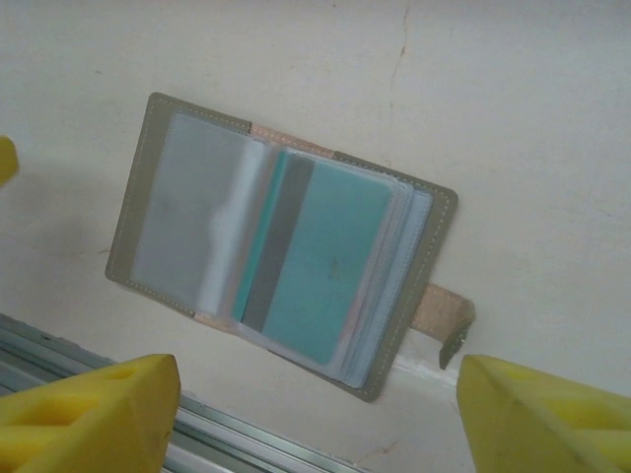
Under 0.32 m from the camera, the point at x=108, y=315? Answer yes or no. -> yes
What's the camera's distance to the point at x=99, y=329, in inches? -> 9.2
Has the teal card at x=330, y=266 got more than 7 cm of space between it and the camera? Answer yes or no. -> yes
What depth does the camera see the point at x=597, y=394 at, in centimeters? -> 7.1
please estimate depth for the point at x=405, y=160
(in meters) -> 0.169
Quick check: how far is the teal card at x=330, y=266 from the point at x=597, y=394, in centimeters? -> 11.2
